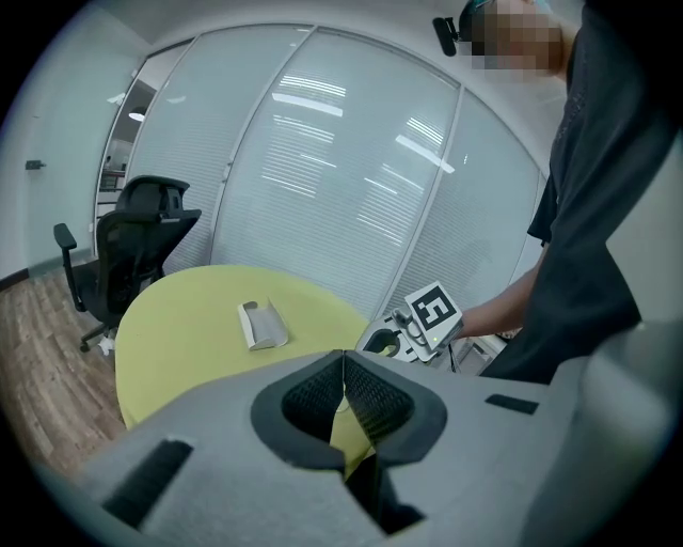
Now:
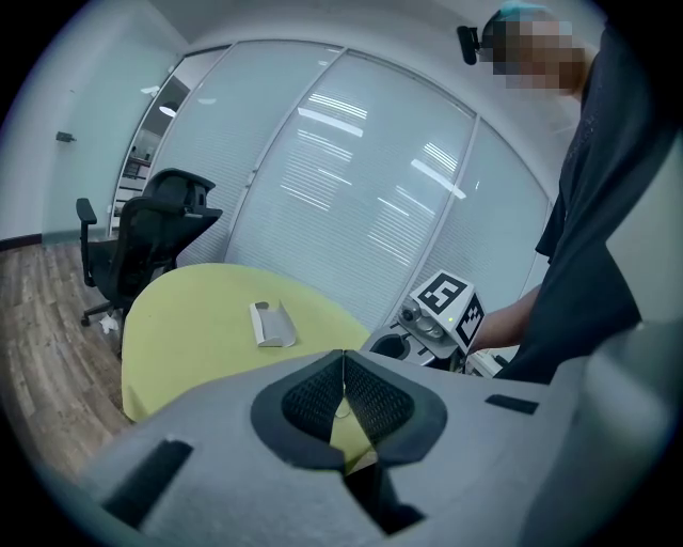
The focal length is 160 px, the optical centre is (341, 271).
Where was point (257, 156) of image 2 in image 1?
[232, 148]
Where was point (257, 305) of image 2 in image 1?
[245, 305]
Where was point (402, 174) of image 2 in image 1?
[388, 152]
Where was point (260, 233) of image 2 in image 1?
[244, 228]
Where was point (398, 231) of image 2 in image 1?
[387, 211]
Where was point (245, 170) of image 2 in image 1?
[221, 164]
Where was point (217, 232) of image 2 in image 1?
[199, 233]
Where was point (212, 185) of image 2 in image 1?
[187, 185]
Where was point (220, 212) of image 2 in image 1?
[198, 212]
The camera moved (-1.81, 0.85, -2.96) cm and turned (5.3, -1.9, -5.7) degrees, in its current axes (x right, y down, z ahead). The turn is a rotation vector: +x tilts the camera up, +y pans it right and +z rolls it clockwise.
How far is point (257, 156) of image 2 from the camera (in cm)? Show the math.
Match in image 1: (232, 148)
Lens distortion: too large to triangulate
Depth by eye ~ 75.7 cm
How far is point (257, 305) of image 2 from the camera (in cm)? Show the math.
Match in image 1: (245, 305)
Lens distortion: too large to triangulate
Depth by eye ~ 45.5 cm
